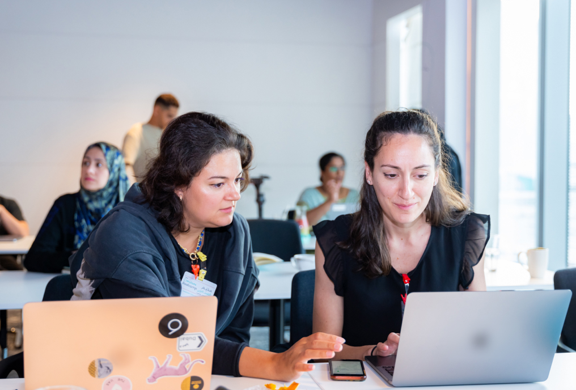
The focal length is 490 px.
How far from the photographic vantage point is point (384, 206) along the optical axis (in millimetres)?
1520

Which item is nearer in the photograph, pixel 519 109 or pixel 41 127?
pixel 519 109

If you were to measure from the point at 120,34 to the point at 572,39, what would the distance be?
3.98m

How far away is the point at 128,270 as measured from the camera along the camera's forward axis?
129cm

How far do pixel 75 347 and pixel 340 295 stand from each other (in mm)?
909

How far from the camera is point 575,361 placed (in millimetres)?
1272

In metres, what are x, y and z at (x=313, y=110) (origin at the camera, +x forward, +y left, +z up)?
(5.39, -0.28, 0.92)

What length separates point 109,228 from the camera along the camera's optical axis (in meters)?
1.37

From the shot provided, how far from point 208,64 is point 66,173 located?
1819 millimetres

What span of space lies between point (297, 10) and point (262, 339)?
3518 millimetres

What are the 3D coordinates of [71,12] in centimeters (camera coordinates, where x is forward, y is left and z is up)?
(484, 213, 180)

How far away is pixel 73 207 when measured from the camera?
8.52 ft

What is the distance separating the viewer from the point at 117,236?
1343 millimetres

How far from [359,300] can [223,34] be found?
4177mm

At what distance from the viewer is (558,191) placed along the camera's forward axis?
10.2ft

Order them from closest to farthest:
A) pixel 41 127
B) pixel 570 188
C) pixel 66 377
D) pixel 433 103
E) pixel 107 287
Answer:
pixel 66 377 < pixel 107 287 < pixel 570 188 < pixel 433 103 < pixel 41 127

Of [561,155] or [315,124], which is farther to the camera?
[315,124]

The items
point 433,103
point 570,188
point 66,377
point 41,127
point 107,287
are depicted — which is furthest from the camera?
point 41,127

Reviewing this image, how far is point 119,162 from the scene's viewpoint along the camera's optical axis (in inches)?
108

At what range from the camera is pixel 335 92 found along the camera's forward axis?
544cm

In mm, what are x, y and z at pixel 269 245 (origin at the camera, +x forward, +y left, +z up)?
(2959, 114, -302)

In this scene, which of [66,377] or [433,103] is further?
[433,103]

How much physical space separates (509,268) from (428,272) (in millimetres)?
1100
